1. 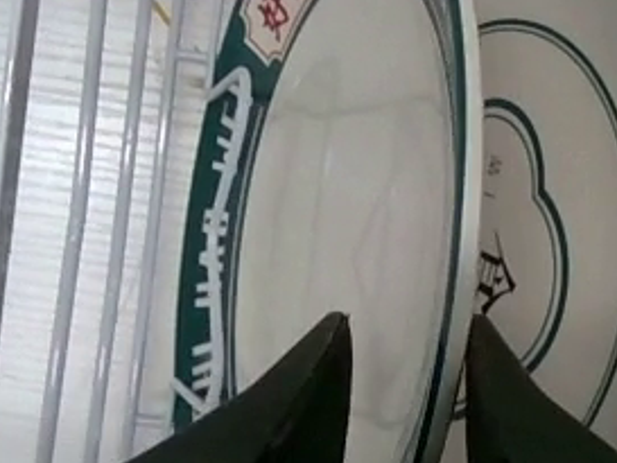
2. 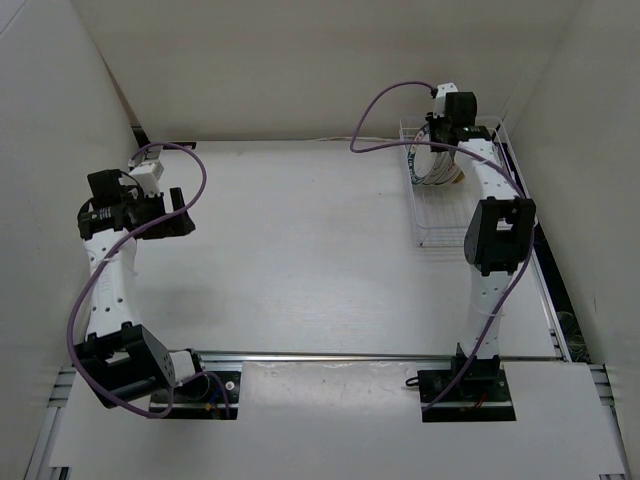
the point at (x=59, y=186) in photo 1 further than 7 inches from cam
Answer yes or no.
Yes
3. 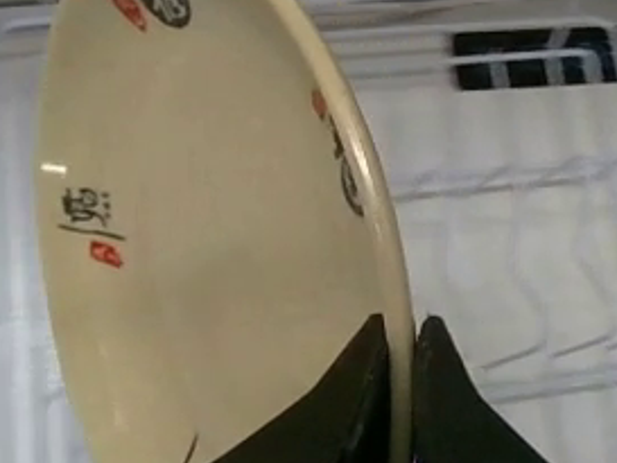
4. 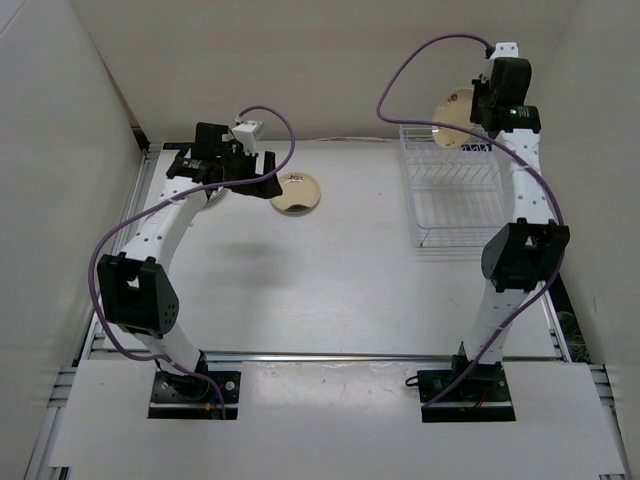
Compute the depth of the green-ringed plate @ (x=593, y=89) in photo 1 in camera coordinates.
Around 6.9 inches.
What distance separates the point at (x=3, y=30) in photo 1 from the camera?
Estimated at 11.8 inches.
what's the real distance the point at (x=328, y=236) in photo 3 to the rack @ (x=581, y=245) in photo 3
Straight line: 12.2 inches.
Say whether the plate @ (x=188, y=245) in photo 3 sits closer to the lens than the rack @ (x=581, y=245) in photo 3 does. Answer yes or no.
Yes
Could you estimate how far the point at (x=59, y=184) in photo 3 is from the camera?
Somewhere near 9.5 inches.
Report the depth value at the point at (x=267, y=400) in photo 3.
7.9 inches from the camera.
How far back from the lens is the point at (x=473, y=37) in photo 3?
About 18.9 inches from the camera.
